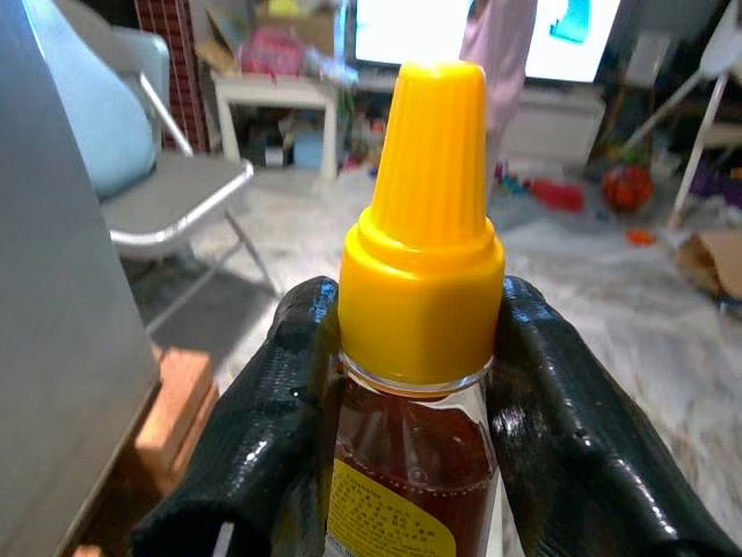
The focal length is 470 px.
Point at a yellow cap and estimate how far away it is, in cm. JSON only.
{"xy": [423, 255], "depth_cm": 6.6}
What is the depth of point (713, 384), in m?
1.109
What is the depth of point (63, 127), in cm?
54.3
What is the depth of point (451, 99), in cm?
6.3
